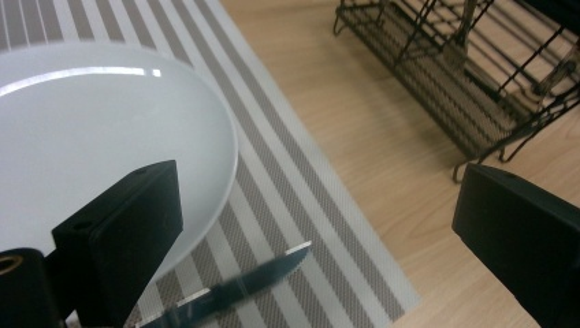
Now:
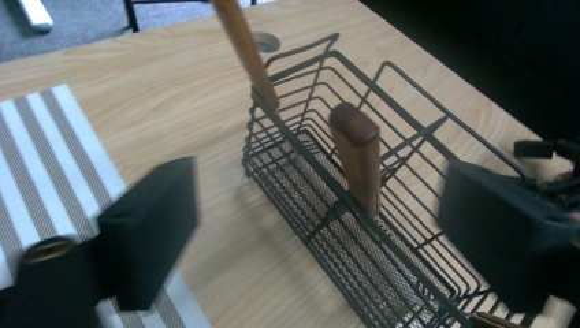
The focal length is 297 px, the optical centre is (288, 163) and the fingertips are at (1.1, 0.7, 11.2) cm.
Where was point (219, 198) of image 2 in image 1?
[309, 44]
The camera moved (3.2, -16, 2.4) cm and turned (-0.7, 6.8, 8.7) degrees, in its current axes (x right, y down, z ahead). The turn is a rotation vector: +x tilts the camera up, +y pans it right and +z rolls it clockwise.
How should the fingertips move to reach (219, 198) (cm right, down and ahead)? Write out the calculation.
In image 1: (309, 44)
Lens distortion: small
With the camera's turn undone = (309, 44) rotated by (0.7, -6.8, -8.7) degrees = (255, 40)
Parallax in y = 40 − 198 = -158 px
Pixels from centre = 40 − 163 = -123 px
Depth = (focal length × move down − pixels from centre × move ahead) ÷ parallax = (297 × (-16) − (-123) × 2.4) ÷ (-158) = (-4752 − (-295.2)) ÷ (-158) = -4456.8 ÷ (-158) = 28.2 cm
Right of the camera = (x − centre x) × depth ÷ focal length = (219 − 288) × 28.2 ÷ 297 = -6.6 cm
Down from the camera = (y − centre y) × depth ÷ focal length = (198 − 163) × 28.2 ÷ 297 = 3.3 cm
From the fingertips = (right, down, depth) − fingertips = (-6.6, 3.3, 28.2) − (1.1, 0.7, 11.2) = (-7.7, 2.6, 17.0) cm
Would closing now pinch that exact spot? no
